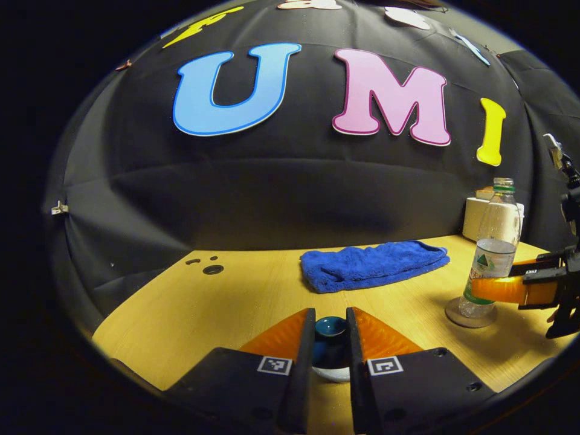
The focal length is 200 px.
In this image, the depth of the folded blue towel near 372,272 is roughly 33 centimetres.
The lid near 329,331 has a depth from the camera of 11 centimetres.
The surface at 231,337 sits 22 centimetres from the camera.
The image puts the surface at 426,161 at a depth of 40 centimetres.
